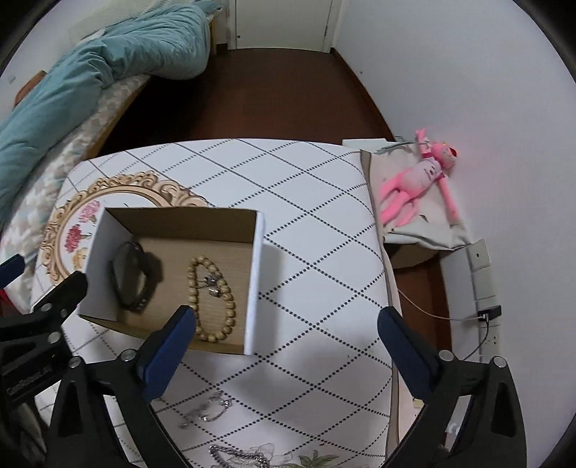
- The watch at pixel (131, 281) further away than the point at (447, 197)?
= No.
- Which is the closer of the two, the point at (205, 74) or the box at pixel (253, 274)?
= box at pixel (253, 274)
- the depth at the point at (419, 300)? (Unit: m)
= 0.681
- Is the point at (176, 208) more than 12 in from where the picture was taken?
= No.
